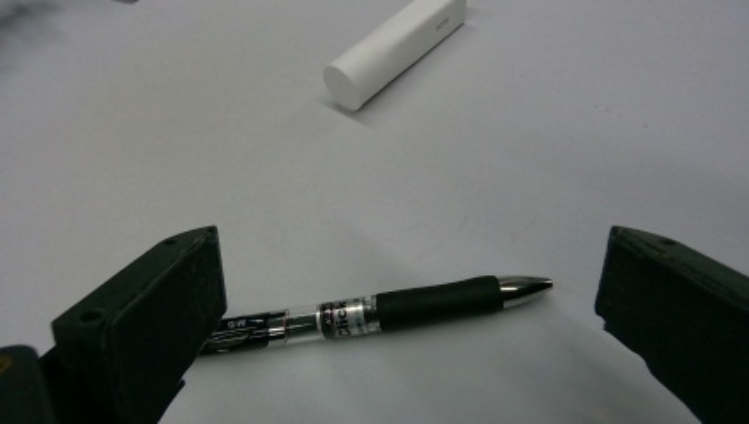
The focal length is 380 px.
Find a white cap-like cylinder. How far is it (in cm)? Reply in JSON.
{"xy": [394, 46], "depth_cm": 18.4}
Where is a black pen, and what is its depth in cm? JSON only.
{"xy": [389, 310], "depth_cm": 12.1}
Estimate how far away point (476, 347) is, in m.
0.118
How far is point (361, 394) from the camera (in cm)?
11.7
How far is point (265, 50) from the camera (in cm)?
23.9
